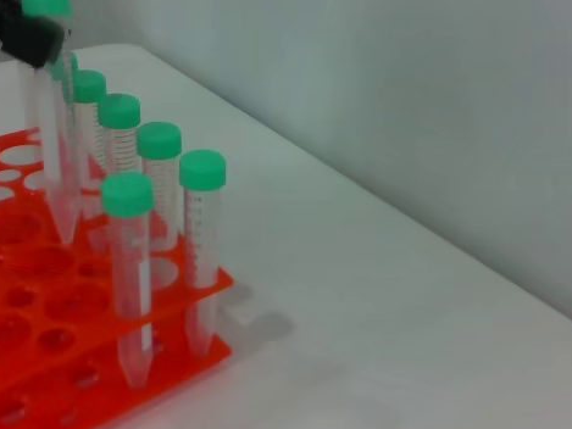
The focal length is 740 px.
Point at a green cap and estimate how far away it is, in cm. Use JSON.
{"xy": [204, 166], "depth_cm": 31.3}
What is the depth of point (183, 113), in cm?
61.5
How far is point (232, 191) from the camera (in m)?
0.513
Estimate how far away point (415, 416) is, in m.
0.352
